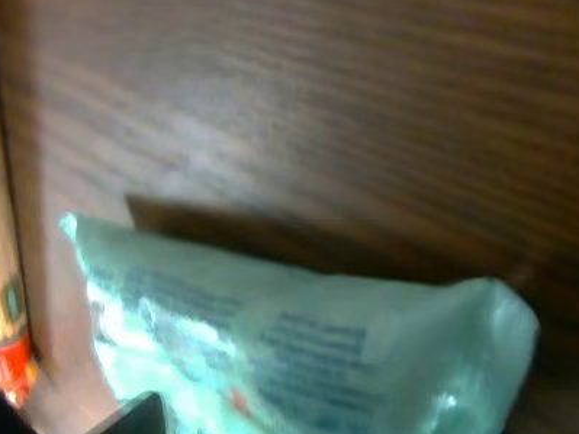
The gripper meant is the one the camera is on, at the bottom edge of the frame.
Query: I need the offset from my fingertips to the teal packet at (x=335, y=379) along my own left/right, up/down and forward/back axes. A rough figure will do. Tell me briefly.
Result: Approximately 1cm right, 2cm up and 1cm back.
